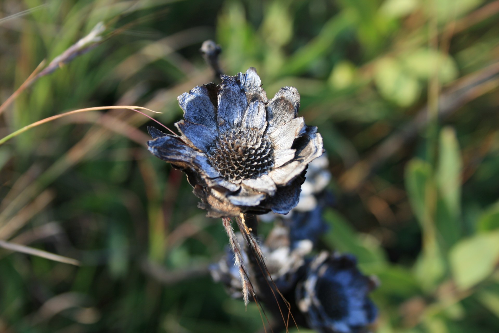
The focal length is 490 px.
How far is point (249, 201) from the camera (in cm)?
9.9
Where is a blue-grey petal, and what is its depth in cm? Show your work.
Pixel: (230, 103)
Edges: (228, 129), (232, 76)
Span in pixels = √((232 − 228)² + (129 − 76)²) = 53 px
Real span ≈ 1.2 cm
Depth = focal length × real span ÷ span in pixels = 490 × 1.2 ÷ 53 = 11.1 cm
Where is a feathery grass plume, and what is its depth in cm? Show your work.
Pixel: (76, 49)
Edges: (38, 77), (105, 28)
Span in pixels = √((105 − 38)² + (77 − 28)²) = 83 px
Real span ≈ 2.1 cm
Depth = focal length × real span ÷ span in pixels = 490 × 2.1 ÷ 83 = 12.4 cm
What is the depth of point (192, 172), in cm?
10.7
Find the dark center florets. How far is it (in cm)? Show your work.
Pixel: (241, 154)
Edges: (208, 155), (273, 154)
Span in pixels = √((273 − 208)² + (155 − 154)²) = 65 px
Real span ≈ 1.5 cm
Depth = focal length × real span ÷ span in pixels = 490 × 1.5 ÷ 65 = 11.3 cm
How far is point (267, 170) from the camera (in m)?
0.112
